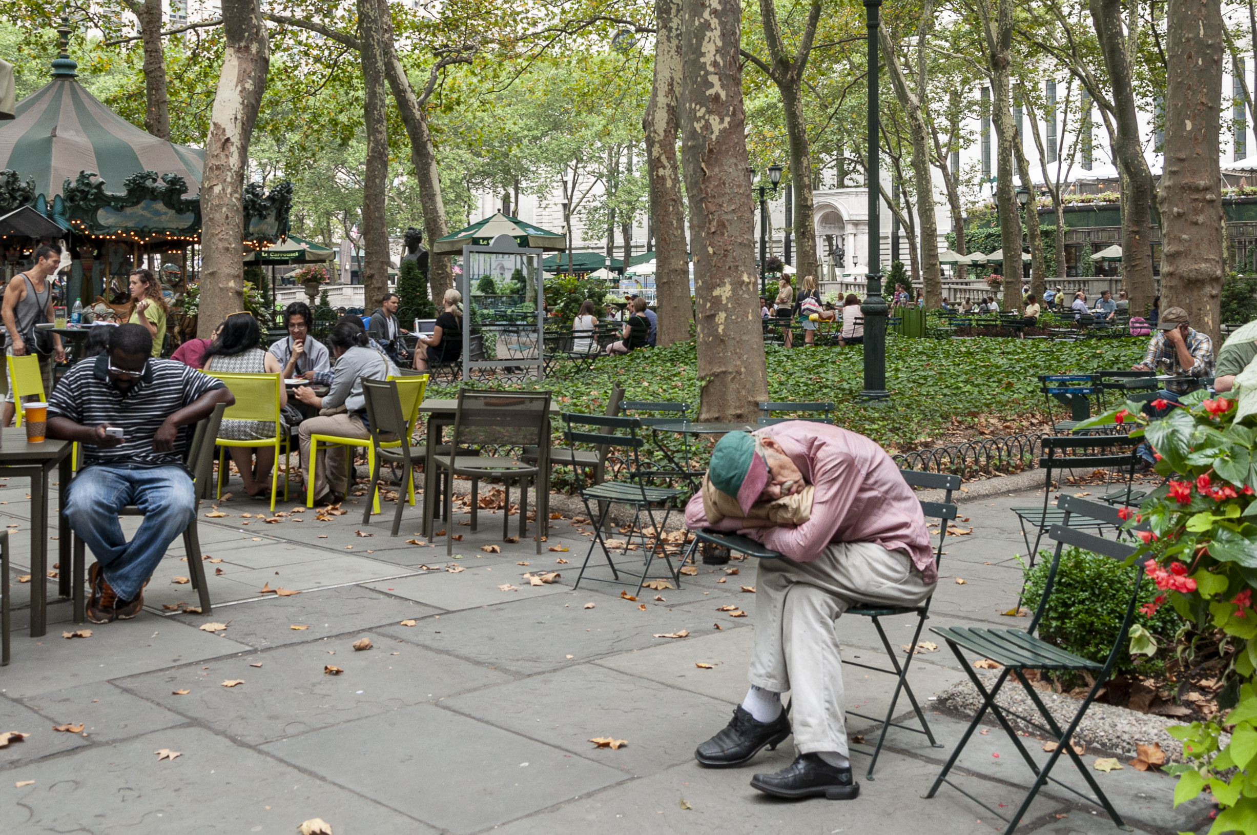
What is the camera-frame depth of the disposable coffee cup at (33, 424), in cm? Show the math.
Opposite edges: (35, 402), (35, 442)
Actual span parallel to the image plane ~ 19.6 cm
Span in pixels = 442 - 402 = 40 px
Focal length ~ 1200 px
Depth = focal length * actual span / span in pixels = 1200 * 19.6 / 40 = 588.0 cm
